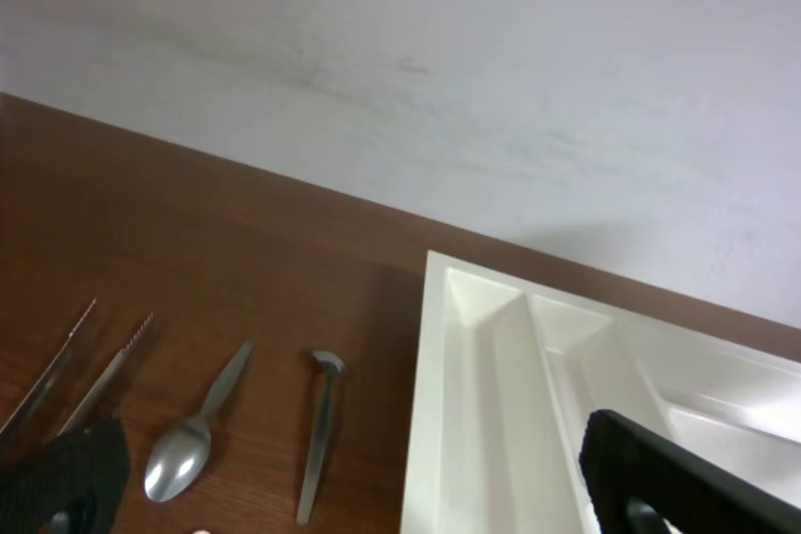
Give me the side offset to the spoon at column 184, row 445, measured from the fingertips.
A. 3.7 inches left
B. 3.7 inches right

A.

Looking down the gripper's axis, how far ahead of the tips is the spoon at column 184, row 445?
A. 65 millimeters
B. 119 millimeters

B.

